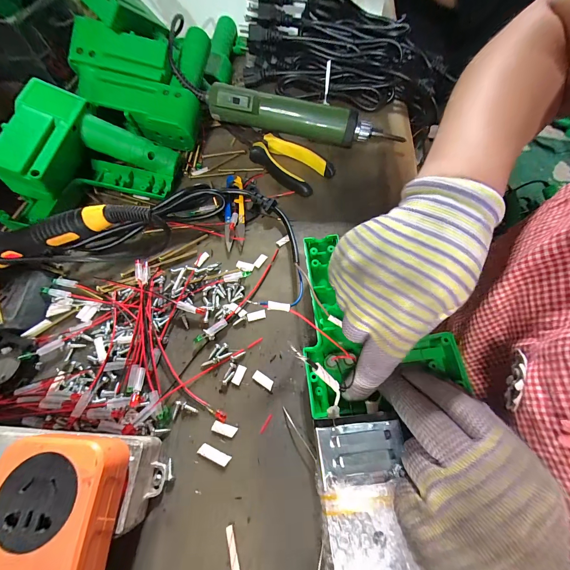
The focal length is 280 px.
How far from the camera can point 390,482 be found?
6.90 inches

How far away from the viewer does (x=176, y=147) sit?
1.186 feet

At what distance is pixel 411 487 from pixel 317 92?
0.48 m

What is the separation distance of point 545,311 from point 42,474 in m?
0.32

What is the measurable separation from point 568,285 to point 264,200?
0.26 m

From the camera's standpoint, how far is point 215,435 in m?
0.22

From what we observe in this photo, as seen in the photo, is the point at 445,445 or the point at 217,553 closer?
the point at 445,445

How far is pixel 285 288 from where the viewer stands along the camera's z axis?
27.7cm

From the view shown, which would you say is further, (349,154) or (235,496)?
(349,154)

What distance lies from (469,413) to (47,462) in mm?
237

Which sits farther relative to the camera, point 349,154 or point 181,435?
point 349,154

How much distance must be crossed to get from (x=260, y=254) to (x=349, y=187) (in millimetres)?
144

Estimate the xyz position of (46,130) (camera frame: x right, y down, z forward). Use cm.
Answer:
(-23.4, -15.1, 27.4)

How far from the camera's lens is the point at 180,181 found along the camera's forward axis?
1.132 ft

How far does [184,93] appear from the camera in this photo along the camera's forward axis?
32.5 cm

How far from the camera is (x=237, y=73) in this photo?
0.43 m

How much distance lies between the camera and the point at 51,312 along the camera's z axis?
26.7 centimetres

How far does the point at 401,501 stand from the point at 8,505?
20.9 centimetres

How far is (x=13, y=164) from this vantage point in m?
0.26

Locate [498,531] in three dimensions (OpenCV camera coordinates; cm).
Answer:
(9.8, 11.4, 12.9)

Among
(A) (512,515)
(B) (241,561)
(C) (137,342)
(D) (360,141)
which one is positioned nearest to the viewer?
(A) (512,515)

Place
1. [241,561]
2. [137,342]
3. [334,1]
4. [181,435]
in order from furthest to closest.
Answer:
[334,1]
[137,342]
[181,435]
[241,561]

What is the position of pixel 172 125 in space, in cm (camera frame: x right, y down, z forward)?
(-12.9, -18.4, 32.2)
